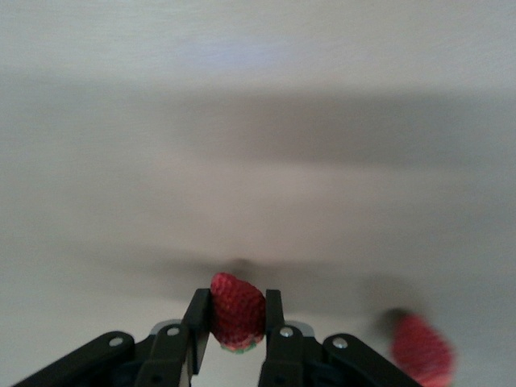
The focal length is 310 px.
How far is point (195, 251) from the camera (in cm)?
17.0
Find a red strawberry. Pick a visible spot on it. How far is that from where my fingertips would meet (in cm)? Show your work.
Where the fingertips would meet: pixel (239, 308), depth ≈ 16.4 cm
Red strawberry: pixel (239, 302), depth ≈ 14.4 cm
Ahead = object depth − fingertip depth = 14.4 − 16.4 = -2.0 cm
Right of the fingertips ≈ 0.1 cm
Down from the fingertips ≈ -1.0 cm
Distance = √(ahead² + right² + down²) = √((-2.0)² + 0.1² + (-1.0)²) = 2.2 cm
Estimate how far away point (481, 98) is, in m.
0.131
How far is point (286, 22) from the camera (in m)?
0.126
